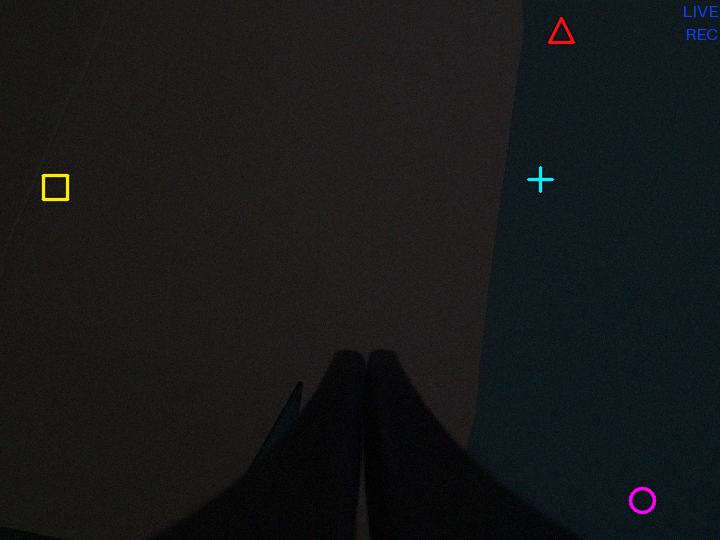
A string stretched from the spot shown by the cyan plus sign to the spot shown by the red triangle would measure 121 millimetres.
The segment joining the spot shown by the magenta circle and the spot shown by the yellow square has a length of 389 millimetres.
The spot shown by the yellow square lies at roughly 344 millimetres from the camera.
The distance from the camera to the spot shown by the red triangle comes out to 409 millimetres.
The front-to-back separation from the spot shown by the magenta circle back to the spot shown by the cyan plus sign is 58 millimetres.
